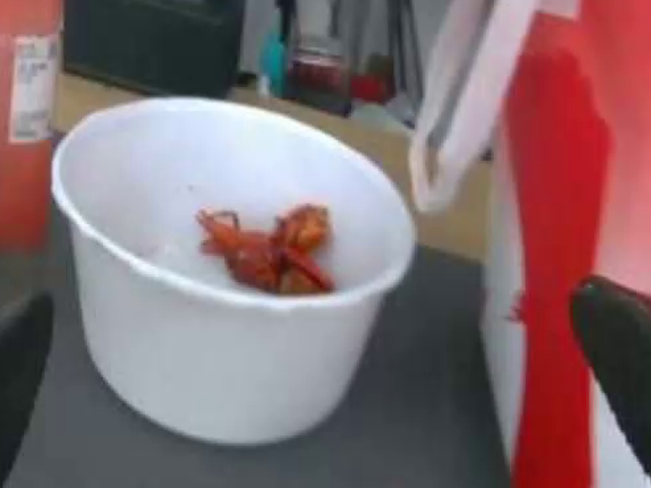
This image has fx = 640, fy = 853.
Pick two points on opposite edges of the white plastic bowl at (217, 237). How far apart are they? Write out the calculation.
Actual size ≈ 22.7 cm
Opposite edges: (132, 407), (279, 116)
Apparent size = √((279 - 132)² + (407 - 116)²) = 326 px
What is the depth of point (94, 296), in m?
0.374
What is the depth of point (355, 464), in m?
0.393
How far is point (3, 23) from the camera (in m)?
0.422
